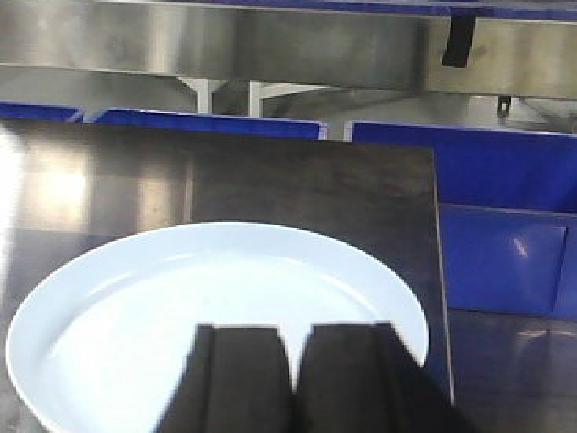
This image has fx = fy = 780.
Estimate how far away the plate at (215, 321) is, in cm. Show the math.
Real size ≈ 18.3 cm
Opposite edges: (20, 394), (376, 261)
Apparent size = √((376 - 20)² + (394 - 261)²) = 380 px
Distance from the camera = focal length × real size / apparent size = 780 × 18.3 / 380 = 37.6 cm
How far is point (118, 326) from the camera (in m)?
0.38
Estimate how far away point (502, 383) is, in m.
1.01
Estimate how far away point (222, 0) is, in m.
0.60
